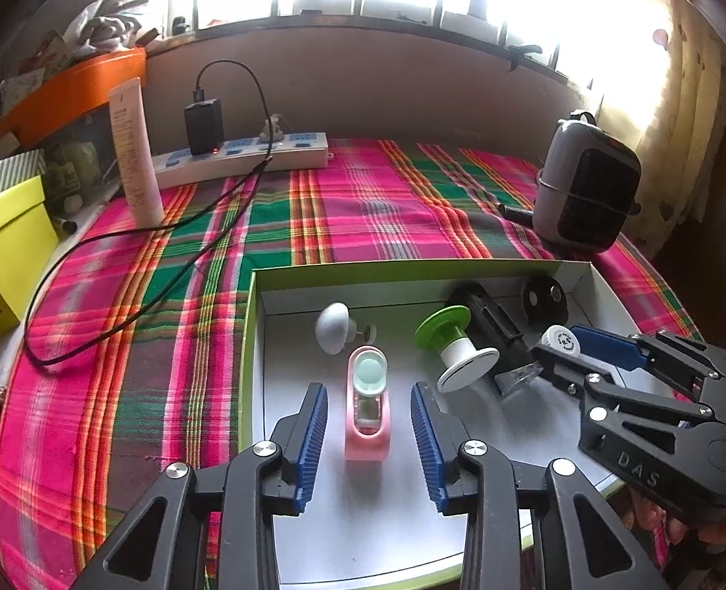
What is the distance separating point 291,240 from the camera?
8.72 inches

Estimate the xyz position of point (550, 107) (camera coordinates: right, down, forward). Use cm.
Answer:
(40.0, -41.7, 45.8)

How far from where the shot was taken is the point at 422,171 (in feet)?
1.15

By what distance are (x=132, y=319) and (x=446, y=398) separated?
7.76 inches

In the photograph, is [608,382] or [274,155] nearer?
[608,382]

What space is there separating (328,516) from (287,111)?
1.746 ft

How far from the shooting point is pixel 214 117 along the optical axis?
280 mm

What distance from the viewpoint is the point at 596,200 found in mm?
212

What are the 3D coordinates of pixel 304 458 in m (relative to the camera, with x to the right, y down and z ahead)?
(-0.017, 0.046, 0.074)

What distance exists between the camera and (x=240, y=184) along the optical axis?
0.28 m

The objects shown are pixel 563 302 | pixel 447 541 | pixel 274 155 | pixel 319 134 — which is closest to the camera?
pixel 447 541

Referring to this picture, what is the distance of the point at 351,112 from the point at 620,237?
1.591ft

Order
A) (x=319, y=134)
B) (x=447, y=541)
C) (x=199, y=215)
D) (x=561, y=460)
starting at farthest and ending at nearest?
(x=319, y=134) > (x=199, y=215) > (x=447, y=541) > (x=561, y=460)

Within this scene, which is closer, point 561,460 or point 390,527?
point 561,460

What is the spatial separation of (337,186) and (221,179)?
0.460ft

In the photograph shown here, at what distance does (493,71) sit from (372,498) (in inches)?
25.38

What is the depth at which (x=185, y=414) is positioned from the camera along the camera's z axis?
12.3cm

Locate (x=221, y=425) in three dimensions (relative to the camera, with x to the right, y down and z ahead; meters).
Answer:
(-0.069, 0.062, 0.122)

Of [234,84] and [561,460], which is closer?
[561,460]

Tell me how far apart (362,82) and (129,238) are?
42.2 cm

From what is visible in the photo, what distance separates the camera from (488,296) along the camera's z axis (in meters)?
0.17

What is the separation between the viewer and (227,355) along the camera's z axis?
0.491 ft

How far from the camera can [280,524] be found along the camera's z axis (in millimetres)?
93
